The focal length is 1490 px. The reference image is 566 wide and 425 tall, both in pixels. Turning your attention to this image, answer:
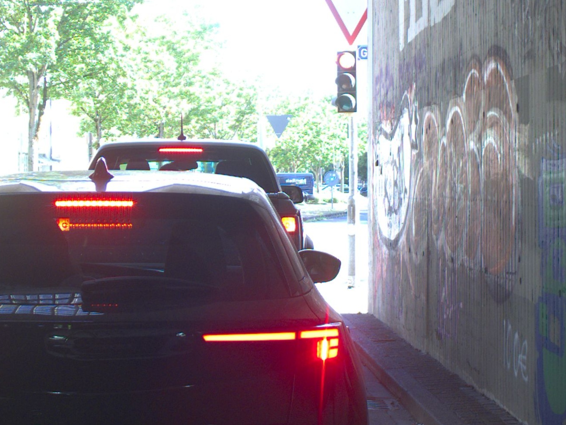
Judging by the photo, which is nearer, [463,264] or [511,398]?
[511,398]

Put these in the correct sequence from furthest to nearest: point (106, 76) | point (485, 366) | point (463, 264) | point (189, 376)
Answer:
point (106, 76), point (463, 264), point (485, 366), point (189, 376)

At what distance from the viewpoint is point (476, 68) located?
1030 centimetres

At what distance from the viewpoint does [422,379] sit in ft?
36.0

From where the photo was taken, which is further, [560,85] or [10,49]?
[10,49]

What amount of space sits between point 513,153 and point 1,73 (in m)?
51.6

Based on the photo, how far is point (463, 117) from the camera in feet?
35.8

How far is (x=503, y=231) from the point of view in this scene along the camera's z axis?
9491 mm

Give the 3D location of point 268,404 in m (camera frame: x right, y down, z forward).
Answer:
(-0.04, 0.56, 4.35)

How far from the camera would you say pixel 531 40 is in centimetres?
857

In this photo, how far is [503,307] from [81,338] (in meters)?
5.64

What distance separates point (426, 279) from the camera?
12.8 m

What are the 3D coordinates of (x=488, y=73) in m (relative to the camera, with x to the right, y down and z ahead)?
(1.37, -0.92, 9.95)

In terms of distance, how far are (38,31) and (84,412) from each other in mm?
54854

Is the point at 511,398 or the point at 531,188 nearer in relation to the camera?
the point at 531,188

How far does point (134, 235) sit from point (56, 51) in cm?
4983

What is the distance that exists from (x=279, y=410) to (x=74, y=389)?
1.97 ft

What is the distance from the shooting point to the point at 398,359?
39.5 feet

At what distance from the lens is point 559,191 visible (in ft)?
26.1

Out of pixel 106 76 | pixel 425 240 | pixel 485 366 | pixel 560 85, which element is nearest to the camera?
pixel 560 85

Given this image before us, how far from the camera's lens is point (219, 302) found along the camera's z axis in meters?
4.57

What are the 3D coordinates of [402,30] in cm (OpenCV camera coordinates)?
(115, -175, 1442)

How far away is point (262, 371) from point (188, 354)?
0.29 m
